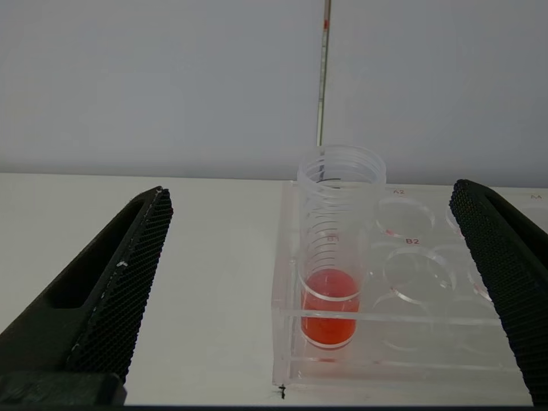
The camera sees pixel x=350, y=23 at a depth of 25.0 cm.
The camera sees pixel x=446, y=173 at a depth of 32.0 cm.
When pixel x=337, y=60 and pixel x=447, y=327 are compared by distance to the camera, the closer is pixel x=447, y=327.
